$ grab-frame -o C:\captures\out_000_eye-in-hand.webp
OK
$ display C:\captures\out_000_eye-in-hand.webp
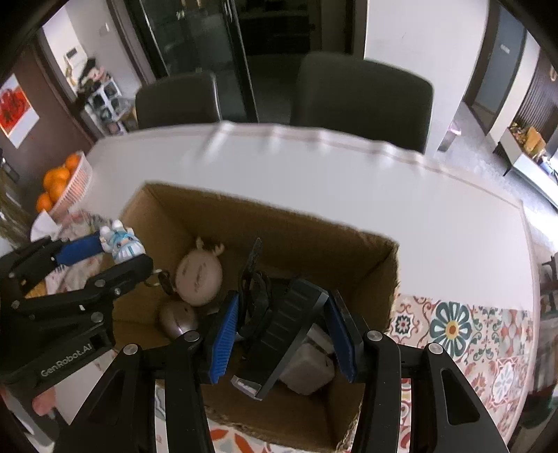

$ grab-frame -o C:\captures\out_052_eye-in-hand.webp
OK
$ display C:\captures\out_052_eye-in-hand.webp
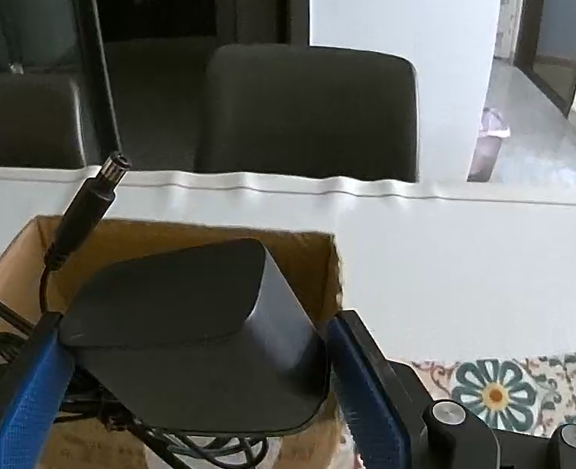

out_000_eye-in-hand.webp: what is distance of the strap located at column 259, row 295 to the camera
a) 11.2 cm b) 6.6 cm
a) 11.2 cm
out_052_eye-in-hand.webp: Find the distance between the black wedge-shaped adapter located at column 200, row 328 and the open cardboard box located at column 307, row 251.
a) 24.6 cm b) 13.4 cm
a) 24.6 cm
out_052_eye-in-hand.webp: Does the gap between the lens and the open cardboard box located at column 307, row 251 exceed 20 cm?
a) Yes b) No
a) Yes
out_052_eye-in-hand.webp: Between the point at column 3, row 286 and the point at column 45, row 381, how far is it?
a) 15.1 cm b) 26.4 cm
b) 26.4 cm
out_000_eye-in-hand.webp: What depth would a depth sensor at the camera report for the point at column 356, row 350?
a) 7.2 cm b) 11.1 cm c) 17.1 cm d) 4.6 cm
a) 7.2 cm
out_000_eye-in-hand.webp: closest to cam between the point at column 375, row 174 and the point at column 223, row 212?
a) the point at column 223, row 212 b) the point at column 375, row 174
a) the point at column 223, row 212
